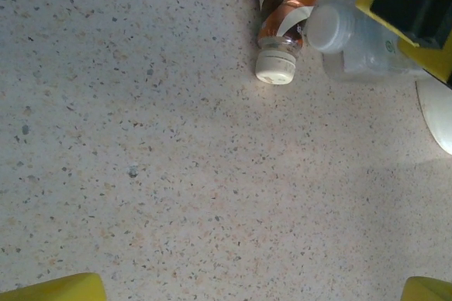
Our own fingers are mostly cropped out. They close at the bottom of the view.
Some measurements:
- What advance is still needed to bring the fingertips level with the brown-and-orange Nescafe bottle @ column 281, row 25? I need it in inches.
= 7.7
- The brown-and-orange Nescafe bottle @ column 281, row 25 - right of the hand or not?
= yep
